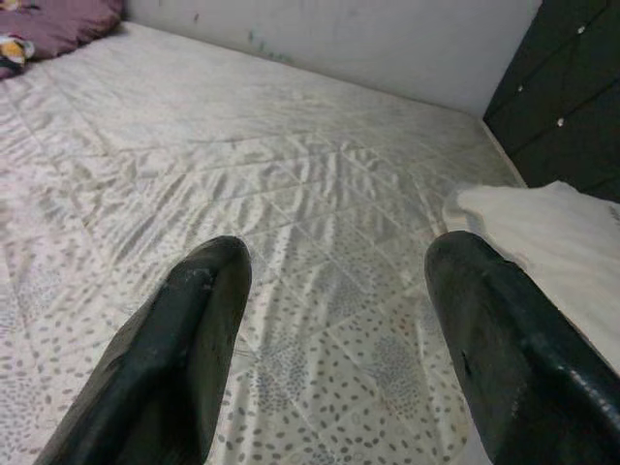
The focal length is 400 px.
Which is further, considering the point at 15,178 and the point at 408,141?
the point at 408,141

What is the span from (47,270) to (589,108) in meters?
1.04

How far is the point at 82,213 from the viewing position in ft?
1.86

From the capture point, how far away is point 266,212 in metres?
0.67

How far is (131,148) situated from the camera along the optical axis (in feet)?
2.37

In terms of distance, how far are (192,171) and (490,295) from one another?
2.288ft

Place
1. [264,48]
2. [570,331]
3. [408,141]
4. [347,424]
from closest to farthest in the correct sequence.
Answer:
[570,331], [347,424], [408,141], [264,48]

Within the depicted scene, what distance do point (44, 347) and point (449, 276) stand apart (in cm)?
45.5

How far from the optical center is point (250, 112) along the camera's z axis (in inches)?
37.88

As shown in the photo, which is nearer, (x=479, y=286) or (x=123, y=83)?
(x=479, y=286)

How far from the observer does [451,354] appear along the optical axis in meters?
0.09

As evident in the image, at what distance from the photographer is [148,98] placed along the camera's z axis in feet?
2.93

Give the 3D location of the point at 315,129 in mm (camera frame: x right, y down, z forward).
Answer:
(3, -257, 977)

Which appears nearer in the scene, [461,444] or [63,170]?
[461,444]

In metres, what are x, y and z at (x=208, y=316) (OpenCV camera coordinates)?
(-0.018, 0.014, 0.068)

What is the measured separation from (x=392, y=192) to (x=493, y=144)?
1.767 feet

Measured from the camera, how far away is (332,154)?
893 millimetres

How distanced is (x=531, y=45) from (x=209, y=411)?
137.4cm

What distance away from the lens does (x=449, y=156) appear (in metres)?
1.05

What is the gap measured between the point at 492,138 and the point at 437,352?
35.42 inches

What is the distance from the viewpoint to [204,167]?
0.73 m

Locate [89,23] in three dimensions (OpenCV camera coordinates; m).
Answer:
(-0.610, -0.570, 1.067)

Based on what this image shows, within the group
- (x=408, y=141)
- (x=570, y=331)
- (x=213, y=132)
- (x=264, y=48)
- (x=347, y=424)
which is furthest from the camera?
(x=264, y=48)
